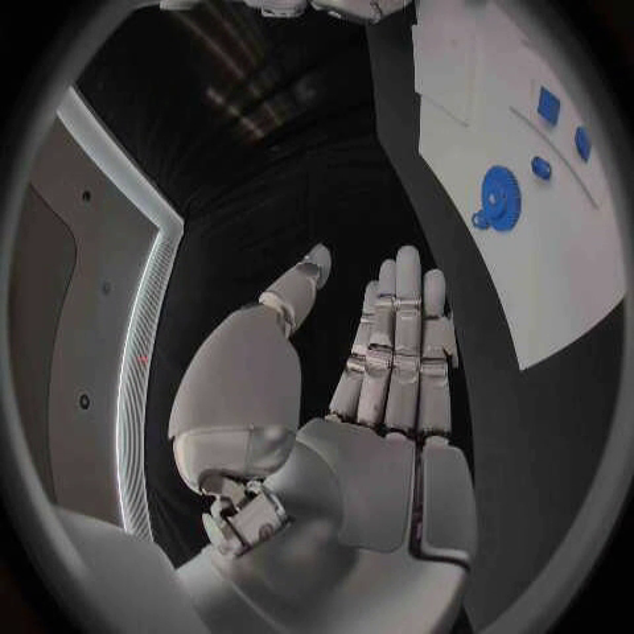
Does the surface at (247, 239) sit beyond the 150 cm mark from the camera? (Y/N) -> N
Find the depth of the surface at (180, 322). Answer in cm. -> Close to 118.6 cm.
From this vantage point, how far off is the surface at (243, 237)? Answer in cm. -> Its depth is about 115.0 cm.
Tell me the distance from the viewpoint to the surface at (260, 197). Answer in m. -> Maybe 1.171 m.
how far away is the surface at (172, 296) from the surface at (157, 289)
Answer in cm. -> They're about 14.1 cm apart.
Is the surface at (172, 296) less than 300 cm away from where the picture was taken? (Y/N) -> Y
